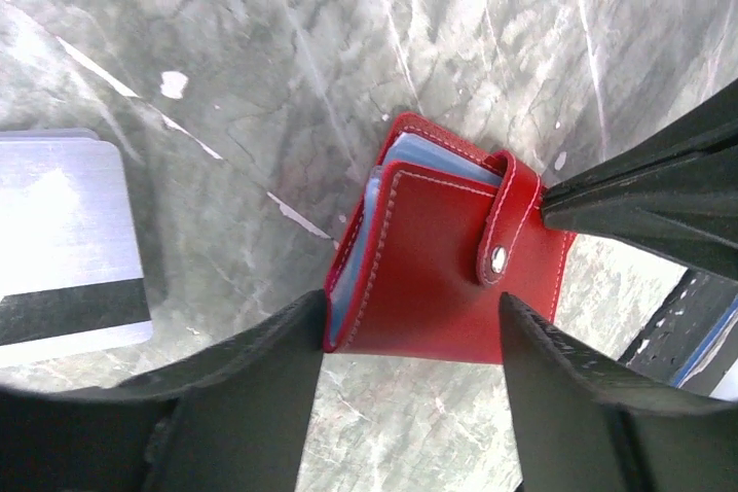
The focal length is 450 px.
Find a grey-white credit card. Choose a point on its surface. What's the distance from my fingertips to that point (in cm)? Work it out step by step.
Where the fingertips would meet: at (414, 302), depth ≈ 14.9 cm
Grey-white credit card: at (72, 297), depth ≈ 10.9 cm
Forward = object depth - fingertip depth = 10.9 - 14.9 = -4.0 cm
Right of the fingertips ≈ -8.4 cm
Down from the fingertips ≈ -0.5 cm
Distance = sqrt(forward^2 + right^2 + down^2) = sqrt((-4.0)^2 + (-8.4)^2 + (-0.5)^2) = 9.3 cm
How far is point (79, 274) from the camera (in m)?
0.108
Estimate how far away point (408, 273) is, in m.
0.136
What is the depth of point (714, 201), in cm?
12.9
